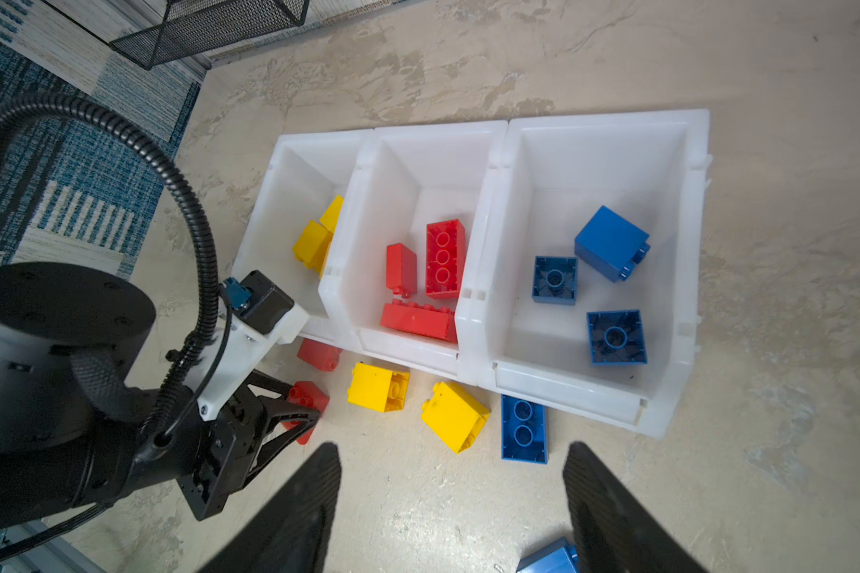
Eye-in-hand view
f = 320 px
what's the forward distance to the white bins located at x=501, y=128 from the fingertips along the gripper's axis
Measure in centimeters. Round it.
20 centimeters

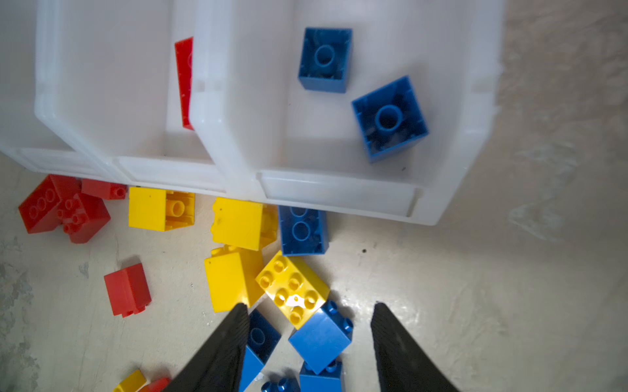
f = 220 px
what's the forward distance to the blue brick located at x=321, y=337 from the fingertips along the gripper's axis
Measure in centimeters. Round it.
4 centimeters

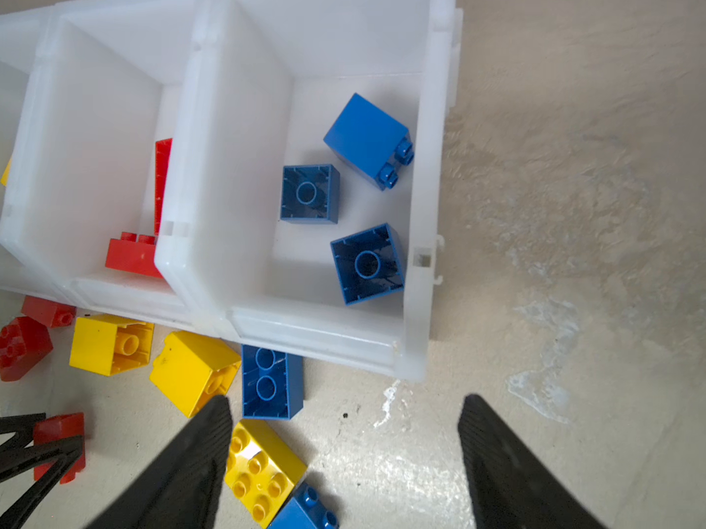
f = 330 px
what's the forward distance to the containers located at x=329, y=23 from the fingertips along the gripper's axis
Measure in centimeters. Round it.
15 centimeters

